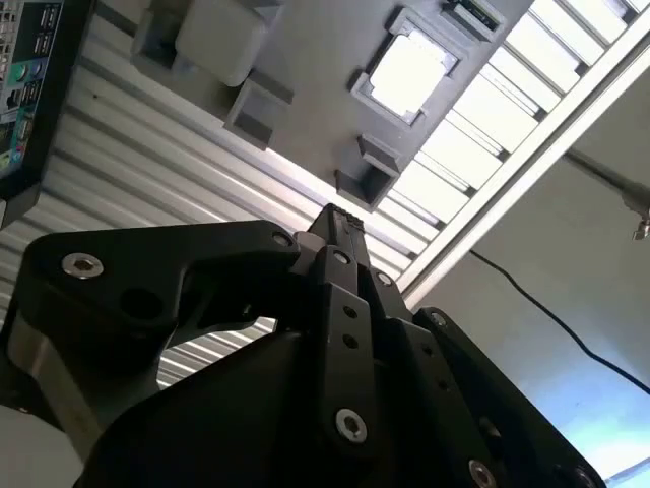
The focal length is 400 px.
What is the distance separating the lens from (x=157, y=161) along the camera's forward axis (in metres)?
0.331

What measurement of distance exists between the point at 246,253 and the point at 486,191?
306 mm

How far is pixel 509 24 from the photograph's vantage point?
0.906 feet

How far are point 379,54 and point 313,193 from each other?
0.404ft

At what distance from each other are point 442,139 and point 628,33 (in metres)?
0.145

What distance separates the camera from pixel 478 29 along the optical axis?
258mm

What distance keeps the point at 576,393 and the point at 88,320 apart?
7.023 feet

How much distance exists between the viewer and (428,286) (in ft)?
1.317

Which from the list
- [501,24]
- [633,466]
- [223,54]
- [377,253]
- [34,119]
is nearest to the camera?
[223,54]

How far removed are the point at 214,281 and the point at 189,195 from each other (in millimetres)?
274

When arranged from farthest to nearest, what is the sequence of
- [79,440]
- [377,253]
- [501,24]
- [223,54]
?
[377,253] > [501,24] > [223,54] > [79,440]

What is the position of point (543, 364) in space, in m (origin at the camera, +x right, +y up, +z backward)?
(0.890, -0.491, -1.614)

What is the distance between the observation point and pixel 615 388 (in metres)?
1.746

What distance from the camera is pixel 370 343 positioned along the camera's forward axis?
85 mm

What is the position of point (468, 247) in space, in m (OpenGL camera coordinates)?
(0.136, -0.004, -0.378)

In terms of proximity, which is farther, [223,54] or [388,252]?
[388,252]

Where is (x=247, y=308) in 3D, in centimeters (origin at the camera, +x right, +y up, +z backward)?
(-2.1, -1.7, -10.8)

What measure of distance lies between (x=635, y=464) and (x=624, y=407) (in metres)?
0.550

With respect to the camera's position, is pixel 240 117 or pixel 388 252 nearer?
pixel 240 117

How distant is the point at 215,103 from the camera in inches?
11.97

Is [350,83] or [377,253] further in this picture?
[377,253]

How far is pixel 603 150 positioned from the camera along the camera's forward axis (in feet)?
2.128

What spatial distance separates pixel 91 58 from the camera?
28.9 cm
